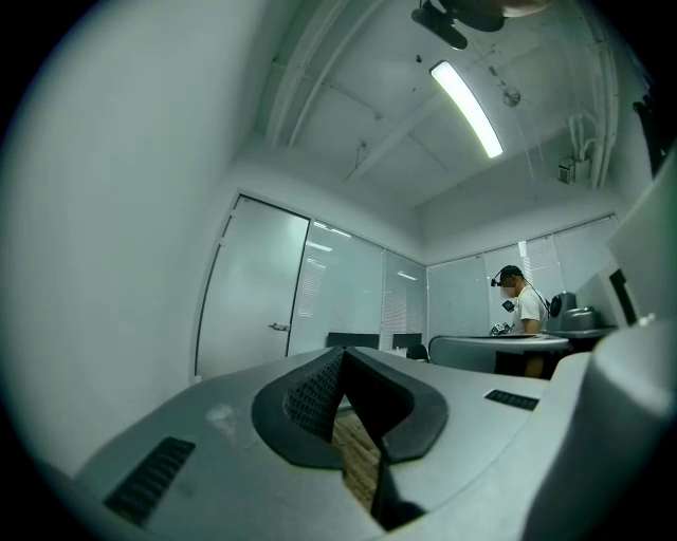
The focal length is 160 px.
| camera depth of the point at (337, 327) | 188cm |
| camera-nearest of the small lever handle near (280, 327) and the point at (430, 321) | the small lever handle near (280, 327) |
| the point at (459, 262) / the point at (348, 259) distance | 207cm |
| estimated 3D distance, the point at (363, 217) to the small lever handle near (280, 327) | 194cm |
